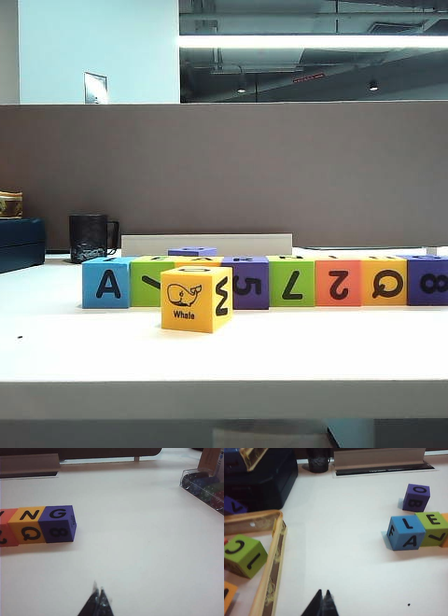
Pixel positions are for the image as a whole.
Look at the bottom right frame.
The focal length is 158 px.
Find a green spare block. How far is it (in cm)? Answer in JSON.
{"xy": [245, 556], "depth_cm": 25.6}
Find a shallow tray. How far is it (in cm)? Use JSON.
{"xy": [277, 563], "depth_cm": 28.5}
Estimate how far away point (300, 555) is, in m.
0.322
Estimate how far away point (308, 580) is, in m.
0.279
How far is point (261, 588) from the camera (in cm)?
21.9
